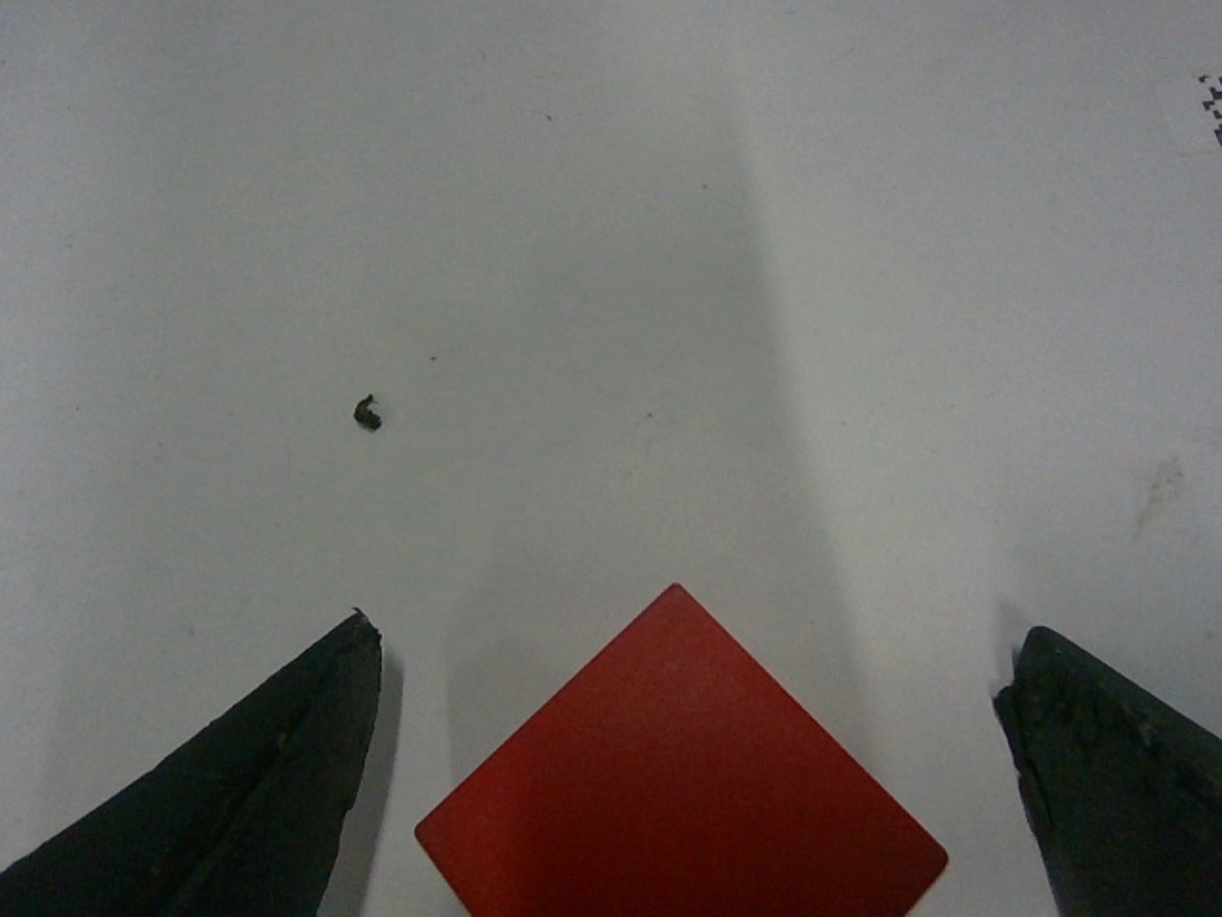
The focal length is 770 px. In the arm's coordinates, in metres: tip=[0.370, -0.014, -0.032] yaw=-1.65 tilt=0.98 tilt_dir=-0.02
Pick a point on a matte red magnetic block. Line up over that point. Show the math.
Matte red magnetic block: pixel (673, 788)
Spot straight below the gripper: (695, 648)
Gap right in the image ≈ -0.003 m
Gap up in the image ≈ -0.018 m
Image right, in the arm's axes = (cos(yaw), sin(yaw)) = (cos(-1.65), sin(-1.65)) = (-0.079, -0.997)
Image up, in the arm's axes = (-sin(yaw), cos(yaw)) = (0.997, -0.079)
Move = gap right · image right + gap up · image up = -0.003 · (-0.079, -0.997) + (-0.018) · (0.997, -0.079) = (-0.018, 0.004) m
Goal = tip + move = (0.370, -0.014) + (-0.018, 0.004) = (0.352, -0.010) m
Length of the move = √((-0.018)² + 0.004²) = 0.018 m
Lined up to begin with (within 0.02 m)? 0.018 < 0.02, so yes
